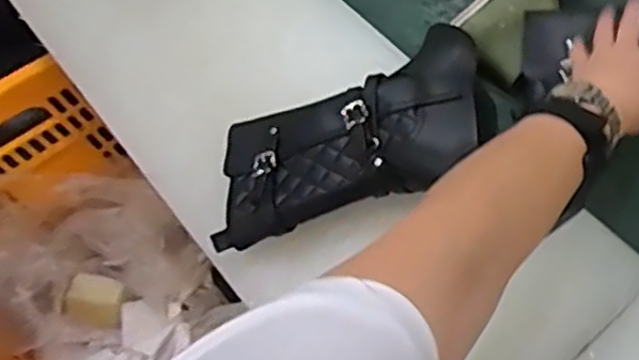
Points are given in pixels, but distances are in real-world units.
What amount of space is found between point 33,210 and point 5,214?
1.14 inches

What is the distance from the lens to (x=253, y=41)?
0.684 m

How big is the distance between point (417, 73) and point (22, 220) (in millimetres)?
616

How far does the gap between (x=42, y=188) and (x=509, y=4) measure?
629 mm

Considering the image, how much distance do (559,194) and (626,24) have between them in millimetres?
237

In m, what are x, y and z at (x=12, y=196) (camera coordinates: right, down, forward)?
(-0.356, 0.017, 0.963)

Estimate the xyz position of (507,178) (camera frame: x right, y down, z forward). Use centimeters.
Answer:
(10.0, 0.0, 35.0)

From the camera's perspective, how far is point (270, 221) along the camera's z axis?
22.18 inches

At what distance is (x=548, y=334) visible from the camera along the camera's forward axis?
18.91 inches

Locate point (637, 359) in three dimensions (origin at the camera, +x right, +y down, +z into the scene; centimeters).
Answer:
(22.6, 13.0, 45.1)

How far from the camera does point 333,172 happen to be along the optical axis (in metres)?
0.553

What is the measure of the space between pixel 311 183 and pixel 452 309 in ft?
0.841

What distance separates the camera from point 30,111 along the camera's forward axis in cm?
93.4

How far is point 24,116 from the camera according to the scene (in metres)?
0.934

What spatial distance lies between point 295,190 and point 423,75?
0.449 feet

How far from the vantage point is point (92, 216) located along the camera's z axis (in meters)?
0.943

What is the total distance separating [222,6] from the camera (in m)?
0.725

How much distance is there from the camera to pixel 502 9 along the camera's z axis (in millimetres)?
648
